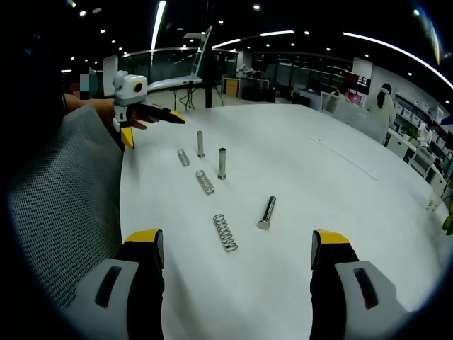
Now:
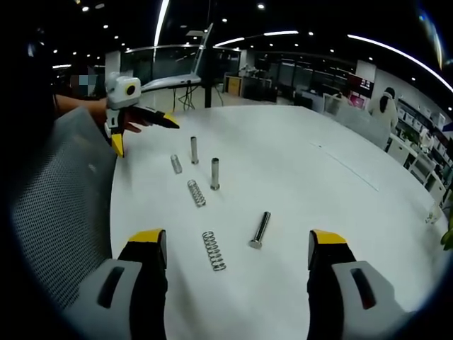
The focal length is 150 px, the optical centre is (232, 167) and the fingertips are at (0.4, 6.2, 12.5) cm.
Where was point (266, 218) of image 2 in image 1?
[272, 202]
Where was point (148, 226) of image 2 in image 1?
[156, 218]
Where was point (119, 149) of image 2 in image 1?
[129, 141]
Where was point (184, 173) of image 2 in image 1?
[191, 165]
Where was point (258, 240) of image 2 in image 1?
[266, 221]
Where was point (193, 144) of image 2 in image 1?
[199, 138]
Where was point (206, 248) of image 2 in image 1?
[217, 230]
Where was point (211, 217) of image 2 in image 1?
[221, 203]
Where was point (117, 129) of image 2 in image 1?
[126, 123]
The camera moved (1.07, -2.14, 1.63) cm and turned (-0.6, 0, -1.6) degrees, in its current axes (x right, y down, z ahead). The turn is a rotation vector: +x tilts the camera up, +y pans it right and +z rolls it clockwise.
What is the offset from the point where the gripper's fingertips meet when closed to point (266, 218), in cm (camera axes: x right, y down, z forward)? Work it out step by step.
Match in image 1: (272, 202)
Lens distortion: too large to triangulate
Depth by eye ≈ 20.4 cm
Right of the camera ≈ 5.0 cm
Down from the camera ≈ 7.4 cm
Offset = (right, down, depth) − fingertips = (5.0, 7.4, 20.4) − (0.4, 6.2, 12.5) = (4.6, 1.2, 7.9) cm
If I closed now, would that point be between the fingertips? no
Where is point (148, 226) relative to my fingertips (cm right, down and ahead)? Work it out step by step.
Match in image 1: (156, 218)
Lens distortion: too large to triangulate
Depth by eye ≈ 18.2 cm
Right of the camera ≈ -12.2 cm
Down from the camera ≈ 8.5 cm
Offset = (right, down, depth) − fingertips = (-12.2, 8.5, 18.2) − (0.4, 6.2, 12.5) = (-12.6, 2.3, 5.7) cm
If I closed now, would that point be between the fingertips? no
